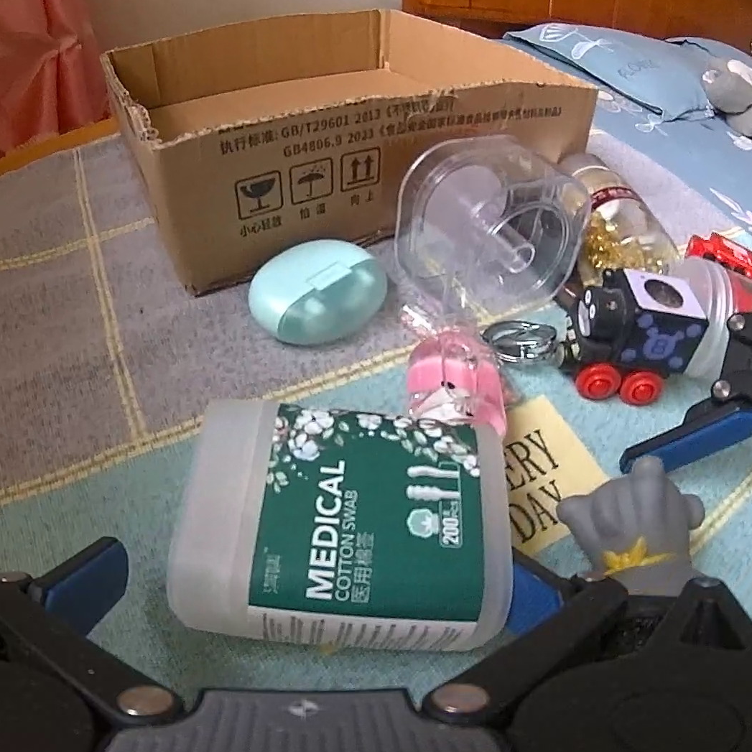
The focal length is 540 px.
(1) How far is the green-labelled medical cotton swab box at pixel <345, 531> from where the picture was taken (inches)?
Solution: 4.8 in
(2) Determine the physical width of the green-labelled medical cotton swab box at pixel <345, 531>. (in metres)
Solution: 0.082 m
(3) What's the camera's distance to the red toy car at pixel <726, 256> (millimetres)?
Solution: 215 mm
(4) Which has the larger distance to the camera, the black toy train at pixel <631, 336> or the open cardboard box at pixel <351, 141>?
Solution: the open cardboard box
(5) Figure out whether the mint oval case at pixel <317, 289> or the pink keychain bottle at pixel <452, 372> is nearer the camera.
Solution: the pink keychain bottle
